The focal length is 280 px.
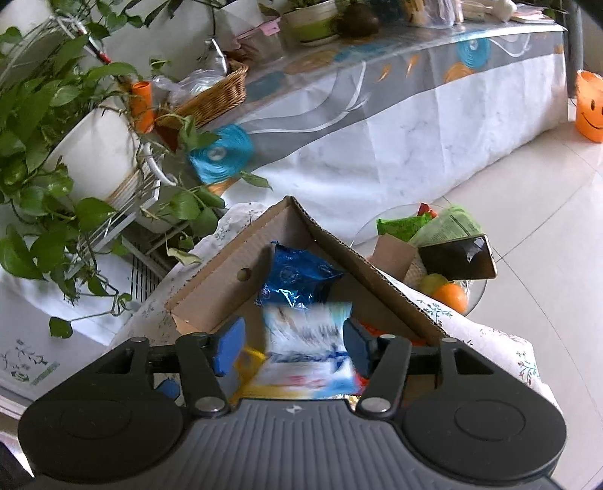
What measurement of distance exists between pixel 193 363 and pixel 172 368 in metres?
0.016

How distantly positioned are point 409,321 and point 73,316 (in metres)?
0.527

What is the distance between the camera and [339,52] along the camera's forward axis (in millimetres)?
438

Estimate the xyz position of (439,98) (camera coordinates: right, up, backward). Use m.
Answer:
(0.299, 0.323, -0.447)

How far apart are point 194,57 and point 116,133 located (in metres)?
0.369

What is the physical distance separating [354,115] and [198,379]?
0.480 m

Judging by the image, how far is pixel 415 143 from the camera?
1.682 ft

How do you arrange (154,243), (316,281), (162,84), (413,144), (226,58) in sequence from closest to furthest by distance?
1. (316,281)
2. (162,84)
3. (226,58)
4. (413,144)
5. (154,243)

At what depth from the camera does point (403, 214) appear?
1.983ft

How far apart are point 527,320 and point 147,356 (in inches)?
24.40

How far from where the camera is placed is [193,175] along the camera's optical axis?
0.419 meters

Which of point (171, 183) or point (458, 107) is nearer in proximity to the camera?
point (171, 183)

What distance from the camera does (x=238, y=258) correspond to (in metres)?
0.305

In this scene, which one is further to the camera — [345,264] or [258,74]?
[258,74]

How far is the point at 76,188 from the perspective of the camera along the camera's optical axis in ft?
0.927

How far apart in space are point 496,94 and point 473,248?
0.442 meters

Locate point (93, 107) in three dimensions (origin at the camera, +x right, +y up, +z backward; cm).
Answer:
(-28.1, 21.0, -27.8)

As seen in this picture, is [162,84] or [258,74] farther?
[258,74]

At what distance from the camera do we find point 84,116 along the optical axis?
28.5cm

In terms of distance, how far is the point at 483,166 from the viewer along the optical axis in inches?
24.30

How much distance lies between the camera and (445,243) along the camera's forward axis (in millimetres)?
427

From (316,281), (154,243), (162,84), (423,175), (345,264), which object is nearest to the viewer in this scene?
(316,281)

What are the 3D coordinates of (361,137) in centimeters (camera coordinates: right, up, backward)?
(12.7, 22.1, -47.2)
